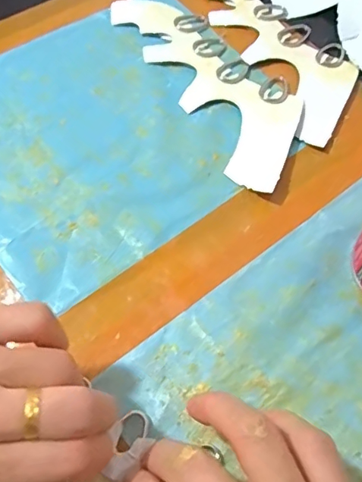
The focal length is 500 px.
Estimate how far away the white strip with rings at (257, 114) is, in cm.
39.2
